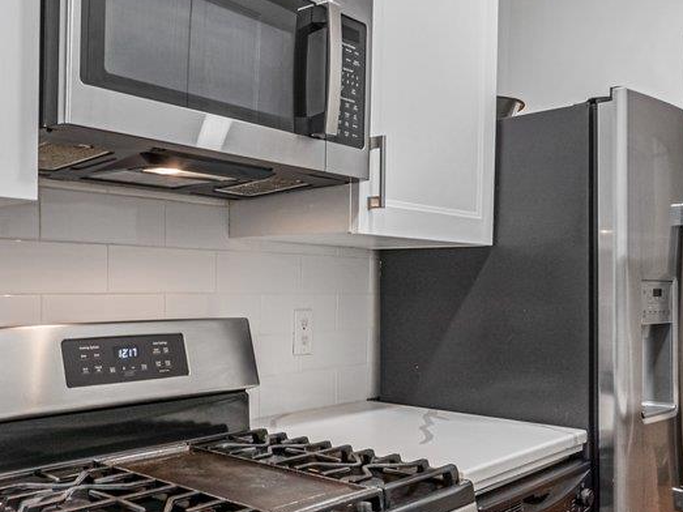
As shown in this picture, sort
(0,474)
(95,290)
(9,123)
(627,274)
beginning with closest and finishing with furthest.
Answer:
(9,123) < (0,474) < (95,290) < (627,274)

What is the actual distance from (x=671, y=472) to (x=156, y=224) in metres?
1.44

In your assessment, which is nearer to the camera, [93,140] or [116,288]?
[93,140]

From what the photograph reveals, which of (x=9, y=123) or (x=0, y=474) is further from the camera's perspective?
(x=0, y=474)

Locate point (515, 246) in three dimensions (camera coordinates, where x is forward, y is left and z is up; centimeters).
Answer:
(215, -42, 2)

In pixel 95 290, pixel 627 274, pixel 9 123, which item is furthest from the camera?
pixel 627 274

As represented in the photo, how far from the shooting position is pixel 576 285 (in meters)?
2.03

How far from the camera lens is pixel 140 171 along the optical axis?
4.78 ft

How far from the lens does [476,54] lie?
2.15 metres

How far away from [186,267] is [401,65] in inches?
25.8

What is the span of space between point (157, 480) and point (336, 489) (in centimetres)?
30

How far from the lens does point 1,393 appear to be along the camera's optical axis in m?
1.29

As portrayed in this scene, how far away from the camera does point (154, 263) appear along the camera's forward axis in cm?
172

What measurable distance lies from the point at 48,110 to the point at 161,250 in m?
0.67

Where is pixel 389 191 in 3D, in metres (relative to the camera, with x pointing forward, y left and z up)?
(1.78, -0.09, 0.14)

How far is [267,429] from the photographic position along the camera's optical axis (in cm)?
189

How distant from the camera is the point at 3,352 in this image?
1.31 meters

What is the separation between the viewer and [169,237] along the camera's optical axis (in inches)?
69.0

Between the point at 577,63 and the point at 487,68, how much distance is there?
1.22m

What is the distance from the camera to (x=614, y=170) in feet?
6.50

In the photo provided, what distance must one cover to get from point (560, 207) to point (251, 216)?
29.9 inches

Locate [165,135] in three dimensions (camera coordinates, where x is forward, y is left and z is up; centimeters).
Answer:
(122, 27, 19)

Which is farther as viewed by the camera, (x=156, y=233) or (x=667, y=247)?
(x=667, y=247)
